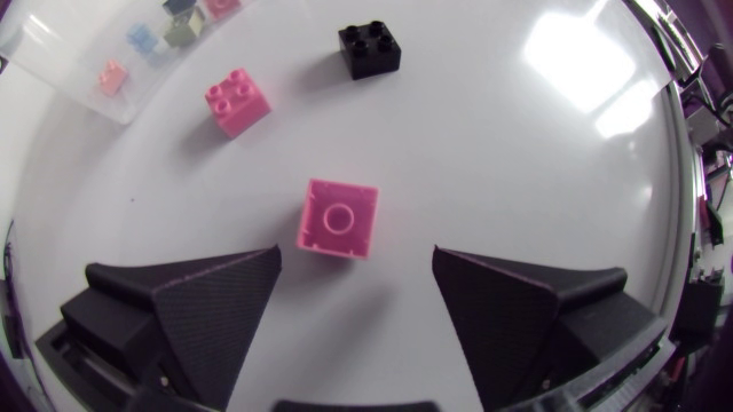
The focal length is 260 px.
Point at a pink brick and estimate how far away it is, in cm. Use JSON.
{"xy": [339, 210], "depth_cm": 11.4}
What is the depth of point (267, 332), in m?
0.117
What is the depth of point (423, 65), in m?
0.158
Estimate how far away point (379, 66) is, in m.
0.150
